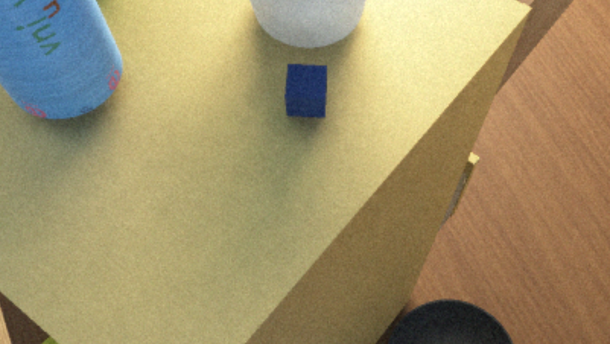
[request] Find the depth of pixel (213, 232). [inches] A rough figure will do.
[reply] 12 inches
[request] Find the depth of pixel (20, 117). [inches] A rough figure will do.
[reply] 14 inches
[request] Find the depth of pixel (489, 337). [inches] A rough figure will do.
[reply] 34 inches
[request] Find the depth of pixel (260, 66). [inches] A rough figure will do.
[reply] 14 inches
